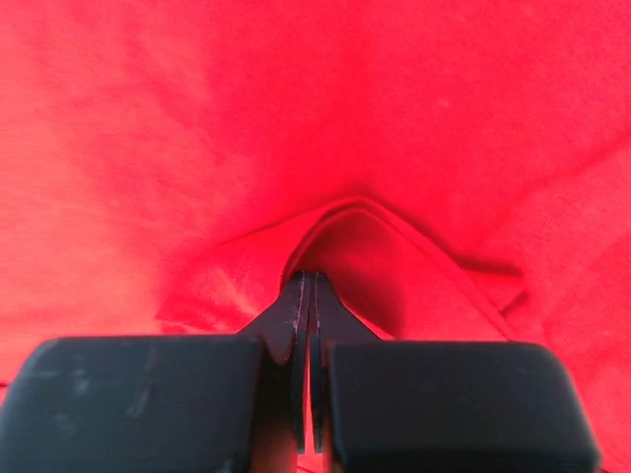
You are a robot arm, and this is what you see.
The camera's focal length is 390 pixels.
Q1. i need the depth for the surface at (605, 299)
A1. Estimated at 13.3 cm.

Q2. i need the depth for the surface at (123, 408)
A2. Estimated at 3.1 cm.

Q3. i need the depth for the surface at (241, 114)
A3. Estimated at 13.7 cm.

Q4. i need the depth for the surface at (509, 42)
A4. Estimated at 11.0 cm.

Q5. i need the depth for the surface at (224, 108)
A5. Estimated at 13.7 cm.

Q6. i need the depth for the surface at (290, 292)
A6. Estimated at 11.8 cm.

